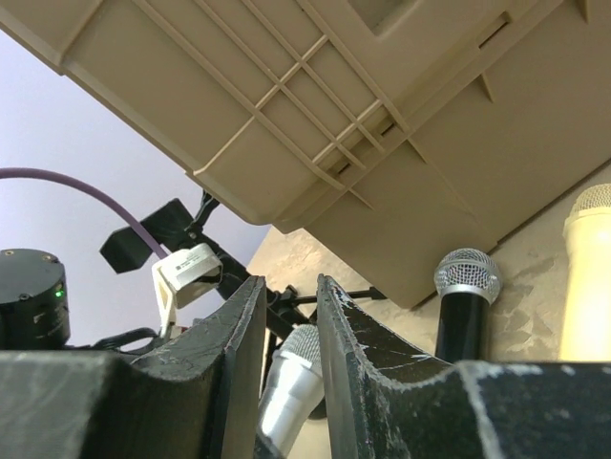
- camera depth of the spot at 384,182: 32.2 centimetres.
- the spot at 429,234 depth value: 35.4 centimetres.
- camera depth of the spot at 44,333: 23.1 centimetres.
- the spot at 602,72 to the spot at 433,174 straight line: 13.6 centimetres.
